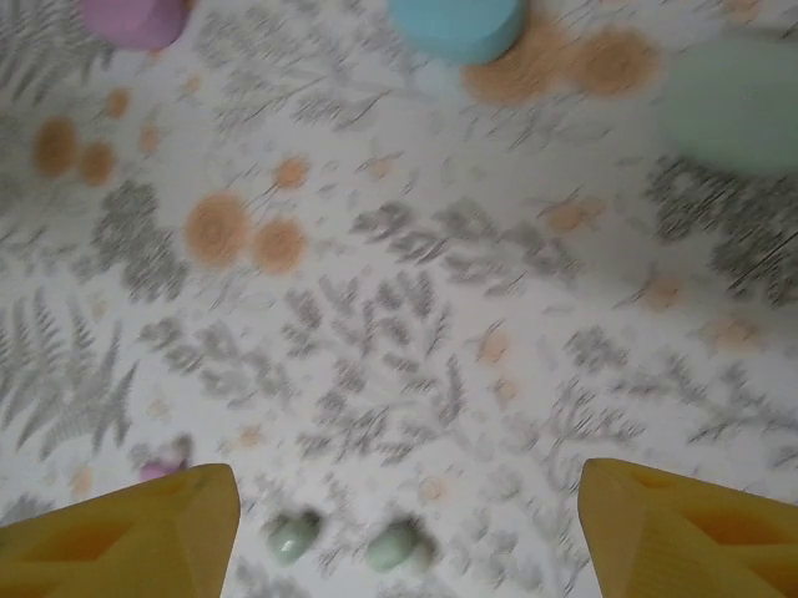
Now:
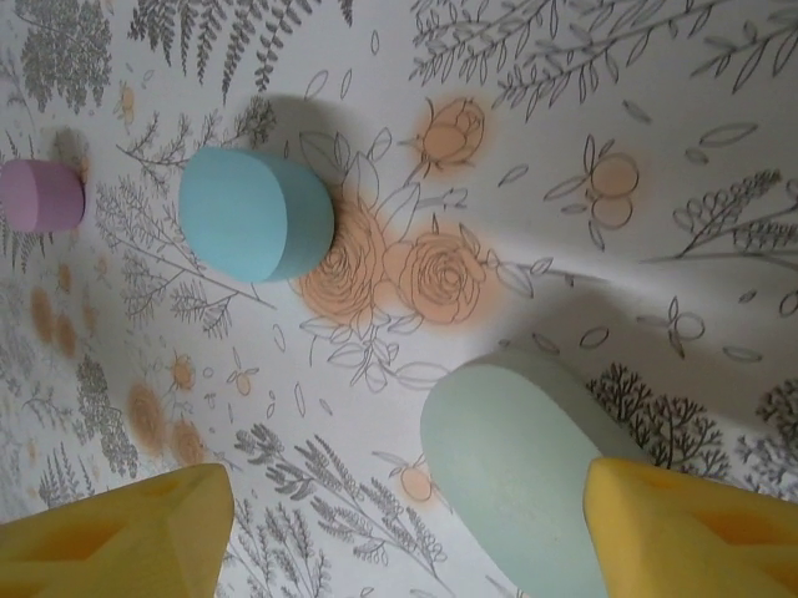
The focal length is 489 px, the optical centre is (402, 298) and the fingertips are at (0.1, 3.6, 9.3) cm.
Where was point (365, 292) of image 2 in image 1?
[536, 79]
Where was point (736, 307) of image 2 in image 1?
out of view
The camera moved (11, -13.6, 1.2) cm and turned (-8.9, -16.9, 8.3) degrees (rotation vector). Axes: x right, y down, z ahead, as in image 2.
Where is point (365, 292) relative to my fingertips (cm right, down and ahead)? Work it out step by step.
Match in image 1: (536, 79)
Lens distortion: small
Corrected for the turn = (536, 79) rotated by (8.9, 16.9, -8.3) degrees = (684, -93)
Shift in y = -93 − 292 = -385 px
Pixels from centre = -93 − 298 = -391 px
Depth = (focal length × move down − pixels from centre × move ahead) ÷ shift = (489 × (-13.6) − (-391) × 1.2) ÷ (-385) = (-6650.4 − (-469.2)) ÷ (-385) = -6181.2 ÷ (-385) = 16.1 cm
Right of the camera = (x − centre x) × depth ÷ focal length = (365 − 402) × 16.1 ÷ 489 = -1.2 cm
Down from the camera = (y − centre y) × depth ÷ focal length = (292 − 298) × 16.1 ÷ 489 = -0.2 cm
From the fingertips = (right, down, depth) − fingertips = (-1.2, -0.2, 16.1) − (0.1, 3.6, 9.3) = (-1.3, -3.8, 6.8) cm
Between the fingers? no
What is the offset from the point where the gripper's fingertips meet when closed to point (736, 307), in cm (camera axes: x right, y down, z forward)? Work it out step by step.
Match in image 1: out of view, so can't triangulate
Estimated depth ≈ 9.9 cm
Right of the camera = (x − centre x) × depth ÷ focal length = (736 − 402) × 9.9 ÷ 489 = 6.8 cm
Down from the camera = (y − centre y) × depth ÷ focal length = (307 − 298) × 9.9 ÷ 489 = 0.2 cm
From the fingertips = (right, down, depth) − fingertips = (6.8, 0.2, 9.9) − (0.1, 3.6, 9.3) = (6.7, -3.4, 0.6) cm
Between the fingers? no
